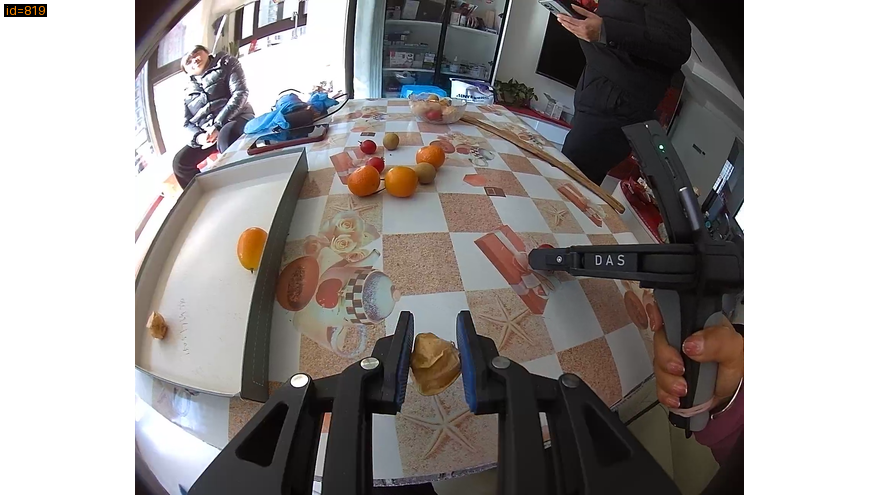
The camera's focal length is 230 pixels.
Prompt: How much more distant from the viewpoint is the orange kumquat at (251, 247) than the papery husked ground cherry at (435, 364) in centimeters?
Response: 5.7

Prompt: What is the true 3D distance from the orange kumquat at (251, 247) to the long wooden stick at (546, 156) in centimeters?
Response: 46.9

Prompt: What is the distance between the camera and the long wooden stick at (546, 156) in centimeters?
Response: 37.8

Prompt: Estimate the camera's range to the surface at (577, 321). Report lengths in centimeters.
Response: 17.7

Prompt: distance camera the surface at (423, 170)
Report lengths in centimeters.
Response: 25.9

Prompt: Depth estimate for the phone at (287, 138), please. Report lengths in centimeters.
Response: 32.4

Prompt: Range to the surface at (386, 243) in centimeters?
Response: 20.8

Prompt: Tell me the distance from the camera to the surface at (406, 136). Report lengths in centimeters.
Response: 36.4

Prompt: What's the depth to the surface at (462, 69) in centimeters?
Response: 146.2

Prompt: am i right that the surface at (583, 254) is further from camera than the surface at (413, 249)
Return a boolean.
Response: False

